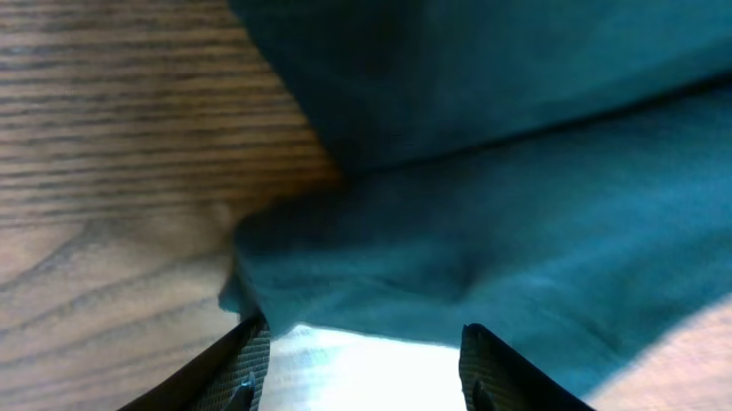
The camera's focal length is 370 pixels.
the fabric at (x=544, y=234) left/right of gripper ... Right
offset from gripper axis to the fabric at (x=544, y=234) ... 0.048 metres right / 0.022 metres up
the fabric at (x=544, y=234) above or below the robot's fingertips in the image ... Above
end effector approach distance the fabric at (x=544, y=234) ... 0.014 metres
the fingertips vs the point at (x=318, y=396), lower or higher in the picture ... Higher
